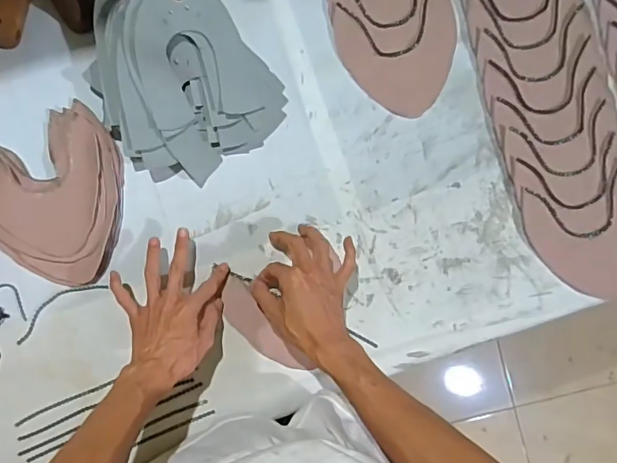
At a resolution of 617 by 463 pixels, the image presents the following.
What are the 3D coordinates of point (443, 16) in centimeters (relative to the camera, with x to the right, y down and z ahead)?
(17.6, -28.8, 72.9)

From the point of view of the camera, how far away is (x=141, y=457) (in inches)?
22.25

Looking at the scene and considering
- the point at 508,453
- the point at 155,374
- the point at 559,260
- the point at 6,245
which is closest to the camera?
the point at 155,374

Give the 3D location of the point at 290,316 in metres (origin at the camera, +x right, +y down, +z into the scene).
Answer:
(-0.023, 0.095, 0.541)

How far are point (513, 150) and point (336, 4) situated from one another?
30.7cm

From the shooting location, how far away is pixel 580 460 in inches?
58.52

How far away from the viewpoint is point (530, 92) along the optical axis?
73.4 cm

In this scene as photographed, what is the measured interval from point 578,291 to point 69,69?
738mm

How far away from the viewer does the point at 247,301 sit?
62.9 cm

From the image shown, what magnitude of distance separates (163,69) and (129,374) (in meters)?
0.366

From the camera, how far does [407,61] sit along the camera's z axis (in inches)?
27.83

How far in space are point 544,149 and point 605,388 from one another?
114.2 cm

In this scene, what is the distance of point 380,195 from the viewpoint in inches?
26.95

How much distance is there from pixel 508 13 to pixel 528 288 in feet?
1.226

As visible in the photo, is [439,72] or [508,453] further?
[508,453]

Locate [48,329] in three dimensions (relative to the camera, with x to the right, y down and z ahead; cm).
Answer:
(-33.1, 12.4, 58.2)

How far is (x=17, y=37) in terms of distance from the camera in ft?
2.064

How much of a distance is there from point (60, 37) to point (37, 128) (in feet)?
0.416

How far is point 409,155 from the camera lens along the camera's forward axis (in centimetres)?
69.8

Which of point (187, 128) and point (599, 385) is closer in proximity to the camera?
point (187, 128)

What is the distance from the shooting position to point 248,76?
629 millimetres

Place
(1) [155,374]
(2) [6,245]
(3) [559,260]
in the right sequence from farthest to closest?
(3) [559,260], (2) [6,245], (1) [155,374]

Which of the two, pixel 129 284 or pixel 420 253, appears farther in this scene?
pixel 420 253
